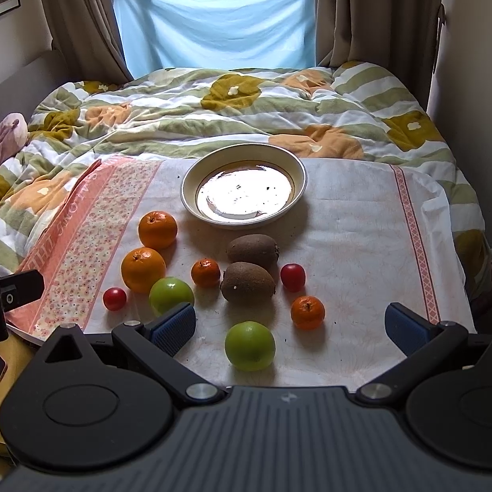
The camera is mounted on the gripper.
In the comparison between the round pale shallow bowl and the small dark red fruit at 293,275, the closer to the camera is the small dark red fruit.
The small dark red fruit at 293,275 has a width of 0.030 m.
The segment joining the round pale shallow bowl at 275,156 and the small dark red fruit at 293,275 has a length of 0.244 m.
